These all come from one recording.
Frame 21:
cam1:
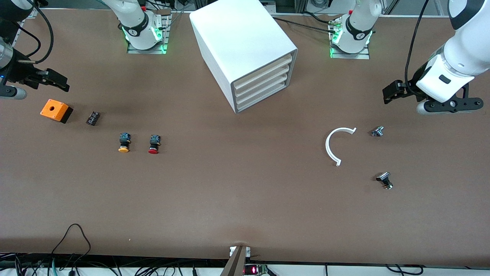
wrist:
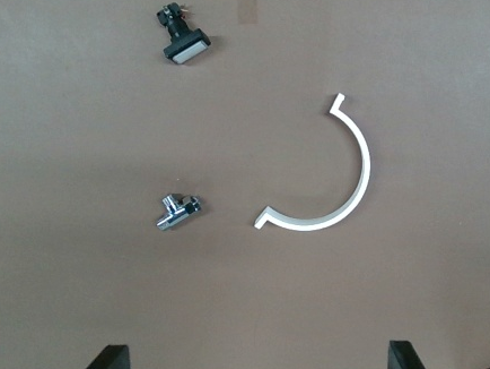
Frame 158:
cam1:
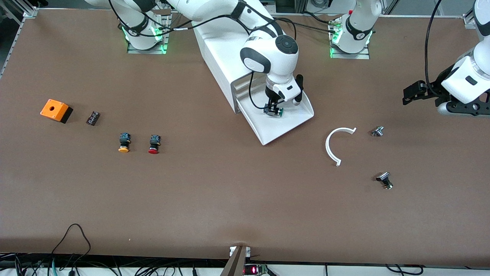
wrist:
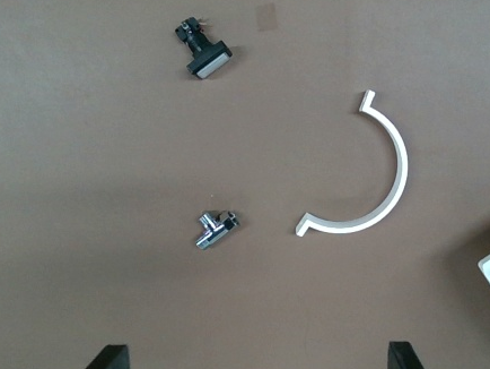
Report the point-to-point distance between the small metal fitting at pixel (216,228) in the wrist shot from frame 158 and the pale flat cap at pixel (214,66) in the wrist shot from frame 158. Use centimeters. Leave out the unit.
19.2
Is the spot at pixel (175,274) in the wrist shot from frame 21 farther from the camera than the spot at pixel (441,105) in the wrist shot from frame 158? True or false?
true
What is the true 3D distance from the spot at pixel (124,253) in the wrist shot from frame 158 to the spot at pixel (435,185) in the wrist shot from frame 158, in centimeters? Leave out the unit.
40.2
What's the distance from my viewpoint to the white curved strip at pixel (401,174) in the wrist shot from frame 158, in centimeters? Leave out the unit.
51.2
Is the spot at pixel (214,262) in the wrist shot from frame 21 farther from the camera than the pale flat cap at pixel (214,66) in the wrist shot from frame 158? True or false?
true
